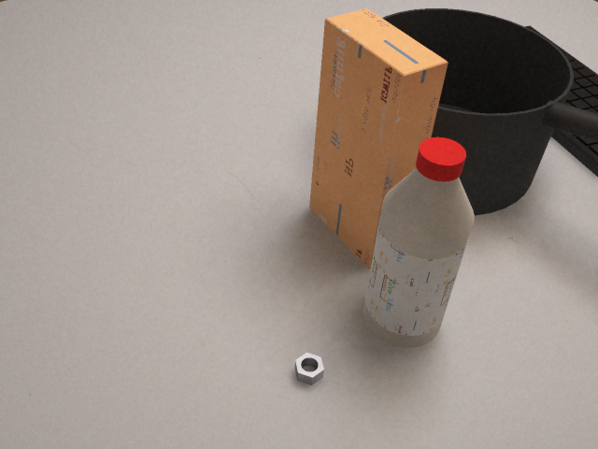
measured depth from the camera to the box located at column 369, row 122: 49.1 centimeters.
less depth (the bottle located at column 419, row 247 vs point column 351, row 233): The bottle located at column 419, row 247.
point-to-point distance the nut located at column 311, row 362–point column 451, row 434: 11.0 centimeters.
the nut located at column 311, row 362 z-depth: 48.9 centimeters.
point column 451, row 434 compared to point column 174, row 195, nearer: Point column 451, row 434.
